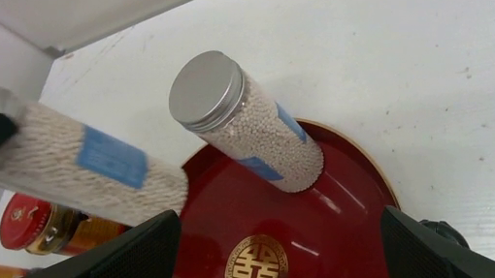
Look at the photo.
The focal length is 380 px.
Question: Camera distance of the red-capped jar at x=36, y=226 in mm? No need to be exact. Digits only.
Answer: 339

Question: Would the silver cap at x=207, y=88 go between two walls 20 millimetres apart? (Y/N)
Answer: N

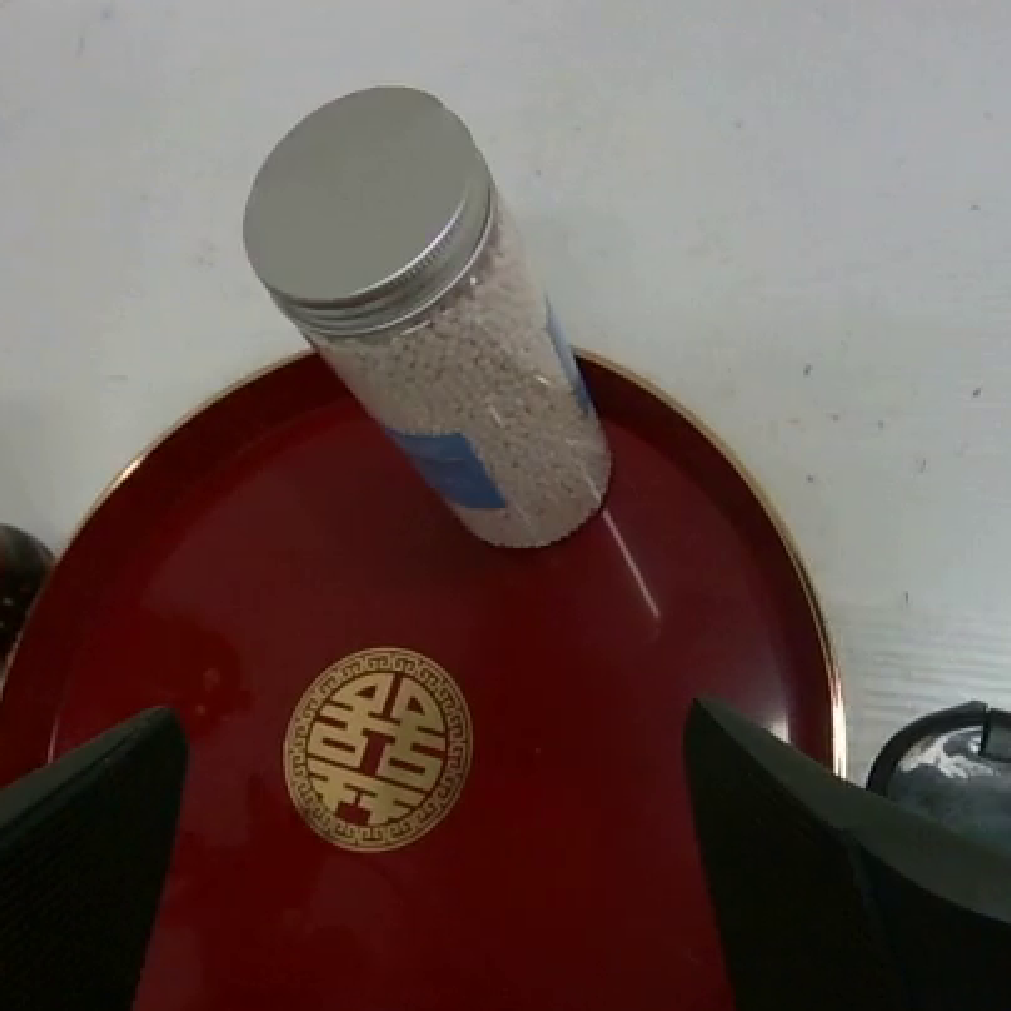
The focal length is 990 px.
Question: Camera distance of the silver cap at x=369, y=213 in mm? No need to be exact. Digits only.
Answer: 215

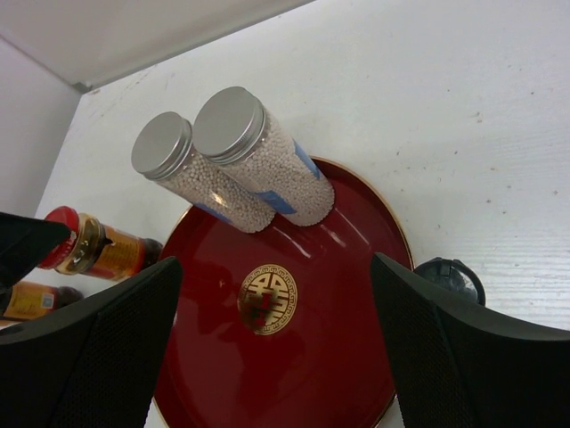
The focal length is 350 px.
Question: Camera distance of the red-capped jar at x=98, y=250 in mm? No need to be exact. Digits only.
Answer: 362

